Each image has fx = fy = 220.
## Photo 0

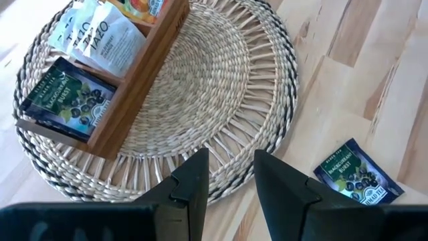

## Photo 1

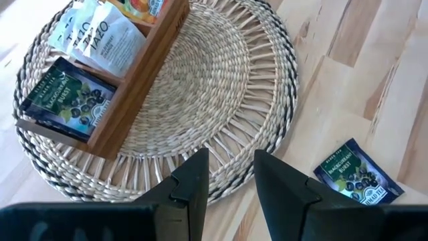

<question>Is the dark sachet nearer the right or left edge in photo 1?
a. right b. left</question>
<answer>b</answer>
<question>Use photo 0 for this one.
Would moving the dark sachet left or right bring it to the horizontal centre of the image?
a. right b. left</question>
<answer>a</answer>
